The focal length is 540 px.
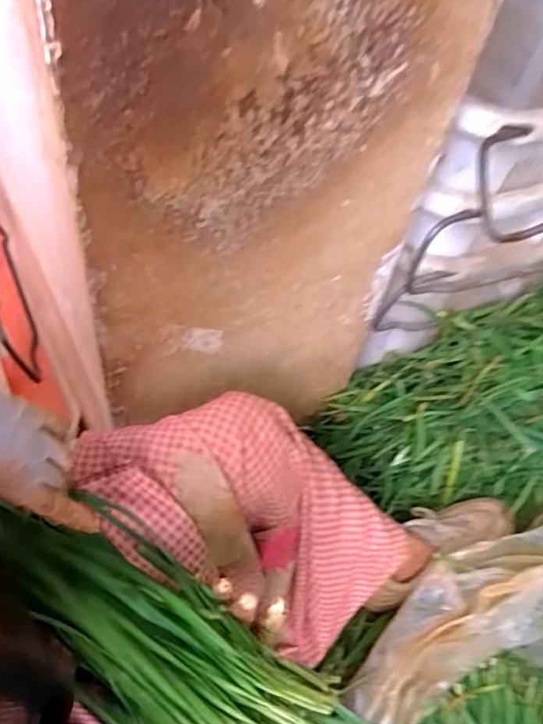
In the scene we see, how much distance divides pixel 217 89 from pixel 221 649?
1.294 feet

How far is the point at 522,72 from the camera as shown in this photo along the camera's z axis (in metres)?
1.073

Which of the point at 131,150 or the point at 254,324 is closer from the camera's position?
the point at 131,150

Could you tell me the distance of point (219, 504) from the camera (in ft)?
1.564

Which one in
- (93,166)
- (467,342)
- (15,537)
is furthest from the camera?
(467,342)

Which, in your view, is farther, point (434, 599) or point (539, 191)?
point (539, 191)

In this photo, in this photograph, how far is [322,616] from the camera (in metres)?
0.623

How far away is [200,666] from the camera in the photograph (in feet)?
1.054

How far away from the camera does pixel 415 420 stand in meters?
0.804

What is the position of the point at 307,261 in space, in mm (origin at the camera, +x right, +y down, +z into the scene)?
(32, -87, 634)

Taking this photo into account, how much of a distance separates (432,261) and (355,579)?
396 millimetres

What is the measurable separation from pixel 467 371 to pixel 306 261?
308 millimetres

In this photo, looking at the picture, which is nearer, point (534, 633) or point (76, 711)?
point (76, 711)

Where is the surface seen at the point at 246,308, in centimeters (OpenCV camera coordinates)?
(-3.2, -4.1, 62.5)

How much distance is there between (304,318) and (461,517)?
0.348m

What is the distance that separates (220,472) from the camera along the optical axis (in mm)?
477

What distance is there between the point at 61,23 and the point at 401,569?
648mm

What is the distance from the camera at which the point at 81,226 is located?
0.459 meters

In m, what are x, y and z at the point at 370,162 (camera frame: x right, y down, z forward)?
(0.085, -0.164, 0.592)

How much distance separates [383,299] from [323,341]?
9.0cm

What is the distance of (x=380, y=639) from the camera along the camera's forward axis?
2.001ft

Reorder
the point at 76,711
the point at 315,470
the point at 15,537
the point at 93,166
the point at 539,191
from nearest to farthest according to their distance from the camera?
1. the point at 76,711
2. the point at 15,537
3. the point at 93,166
4. the point at 315,470
5. the point at 539,191

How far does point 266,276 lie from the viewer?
61.0cm
